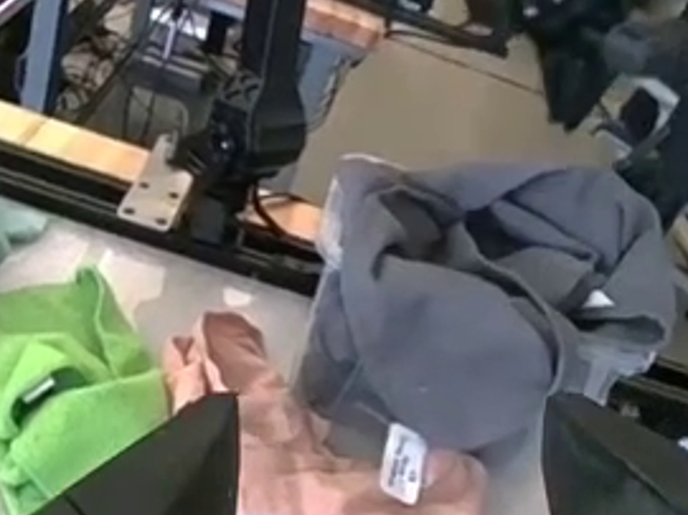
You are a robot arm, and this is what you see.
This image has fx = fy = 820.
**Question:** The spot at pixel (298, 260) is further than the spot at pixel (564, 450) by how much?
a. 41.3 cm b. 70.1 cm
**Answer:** b. 70.1 cm

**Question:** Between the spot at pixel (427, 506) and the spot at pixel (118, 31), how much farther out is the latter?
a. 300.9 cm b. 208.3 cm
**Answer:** b. 208.3 cm

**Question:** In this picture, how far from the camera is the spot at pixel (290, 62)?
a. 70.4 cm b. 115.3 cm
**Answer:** a. 70.4 cm

